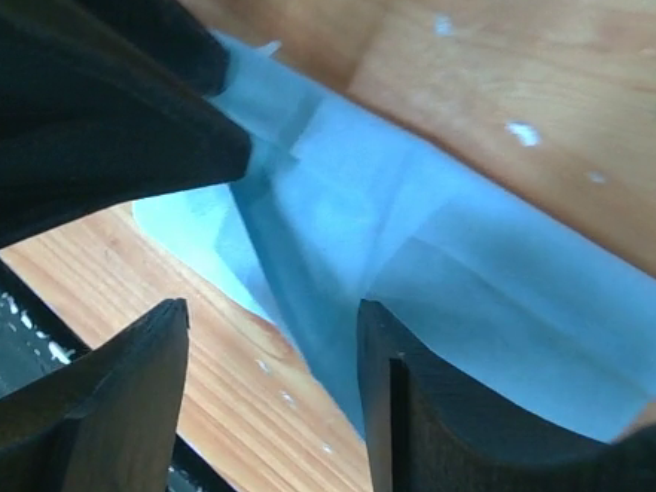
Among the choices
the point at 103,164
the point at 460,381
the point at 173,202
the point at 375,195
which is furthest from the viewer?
the point at 173,202

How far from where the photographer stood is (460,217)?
0.134m

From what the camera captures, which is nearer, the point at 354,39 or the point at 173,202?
the point at 354,39

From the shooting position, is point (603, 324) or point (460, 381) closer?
point (460, 381)

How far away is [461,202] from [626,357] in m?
0.043

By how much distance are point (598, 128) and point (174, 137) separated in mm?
78

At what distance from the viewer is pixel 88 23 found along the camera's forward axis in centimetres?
9.7

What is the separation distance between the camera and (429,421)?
7.9cm

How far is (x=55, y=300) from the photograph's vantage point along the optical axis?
0.216 meters

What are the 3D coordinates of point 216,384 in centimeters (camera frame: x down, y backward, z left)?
(4.1, -18.7, 3.3)

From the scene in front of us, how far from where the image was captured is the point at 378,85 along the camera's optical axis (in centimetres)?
13.6

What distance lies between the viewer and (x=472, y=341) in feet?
0.458

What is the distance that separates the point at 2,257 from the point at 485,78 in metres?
0.182

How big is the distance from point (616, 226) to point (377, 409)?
0.056 m

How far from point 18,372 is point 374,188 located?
175 mm

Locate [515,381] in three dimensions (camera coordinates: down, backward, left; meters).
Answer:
(0.029, -0.138, -0.039)

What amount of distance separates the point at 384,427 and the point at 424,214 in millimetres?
48

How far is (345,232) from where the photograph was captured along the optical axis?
147mm

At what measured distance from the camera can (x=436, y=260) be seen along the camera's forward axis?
0.139 meters

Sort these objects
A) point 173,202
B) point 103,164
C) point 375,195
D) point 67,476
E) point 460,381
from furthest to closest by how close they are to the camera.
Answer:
point 173,202, point 375,195, point 103,164, point 460,381, point 67,476

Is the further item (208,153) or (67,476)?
(208,153)

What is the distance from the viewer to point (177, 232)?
0.578ft

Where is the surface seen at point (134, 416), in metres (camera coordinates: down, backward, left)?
(0.027, -0.101, 0.031)
